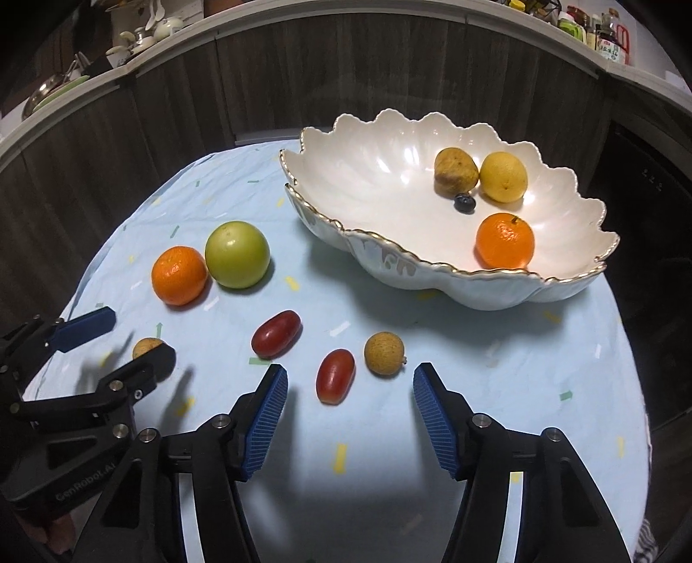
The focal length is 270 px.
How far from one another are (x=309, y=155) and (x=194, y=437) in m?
0.221

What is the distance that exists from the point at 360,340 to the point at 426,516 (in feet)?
0.349

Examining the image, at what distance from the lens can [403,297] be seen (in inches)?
6.85

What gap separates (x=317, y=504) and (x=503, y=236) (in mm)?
195

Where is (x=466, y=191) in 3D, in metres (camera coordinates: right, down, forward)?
(0.116, -0.106, 0.230)

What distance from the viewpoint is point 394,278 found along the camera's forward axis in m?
0.133

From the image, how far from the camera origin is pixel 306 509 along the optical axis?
9.6cm

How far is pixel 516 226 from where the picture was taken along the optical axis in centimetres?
15.6

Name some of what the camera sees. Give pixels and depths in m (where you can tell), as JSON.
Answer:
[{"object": "oval red tomato", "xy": [335, 382], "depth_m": 0.128}, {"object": "curved counter", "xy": [134, 67]}, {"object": "white scalloped bowl", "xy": [389, 247], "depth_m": 0.105}, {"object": "tan round fruit", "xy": [384, 353], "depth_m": 0.134}]

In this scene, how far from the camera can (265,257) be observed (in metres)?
0.175

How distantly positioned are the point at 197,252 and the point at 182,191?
0.189m

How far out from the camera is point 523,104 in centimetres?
38.8

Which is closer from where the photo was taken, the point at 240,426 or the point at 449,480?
the point at 240,426

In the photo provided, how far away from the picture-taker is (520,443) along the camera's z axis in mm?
61

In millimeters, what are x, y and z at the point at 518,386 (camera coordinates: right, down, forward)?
(100, 52, 129)

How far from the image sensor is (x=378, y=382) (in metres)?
0.139

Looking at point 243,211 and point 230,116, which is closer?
point 243,211

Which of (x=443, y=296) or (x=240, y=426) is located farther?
(x=443, y=296)
